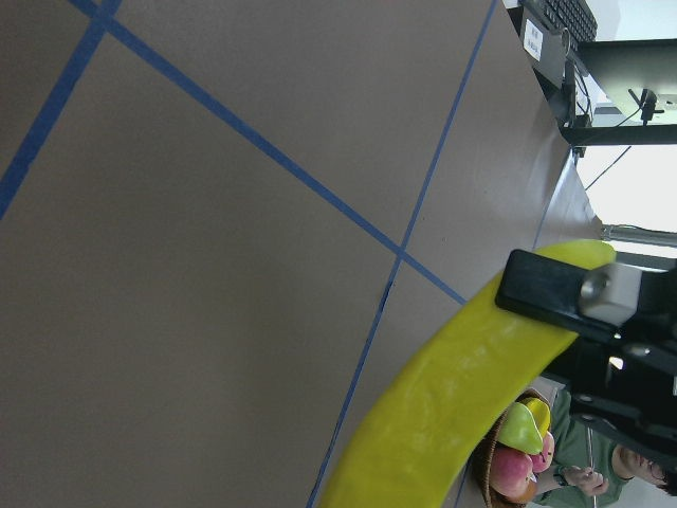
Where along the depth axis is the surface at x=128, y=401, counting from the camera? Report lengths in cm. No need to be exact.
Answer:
36 cm.
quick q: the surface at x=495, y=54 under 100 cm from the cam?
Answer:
Yes.
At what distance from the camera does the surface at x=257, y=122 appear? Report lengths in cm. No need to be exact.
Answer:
Looks like 41 cm.
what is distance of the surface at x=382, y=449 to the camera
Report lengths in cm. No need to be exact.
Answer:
Estimated at 17 cm.
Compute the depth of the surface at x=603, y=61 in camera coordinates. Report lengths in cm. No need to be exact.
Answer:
Estimated at 87 cm.
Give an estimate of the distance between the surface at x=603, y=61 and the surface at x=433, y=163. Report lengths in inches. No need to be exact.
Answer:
About 19 in.
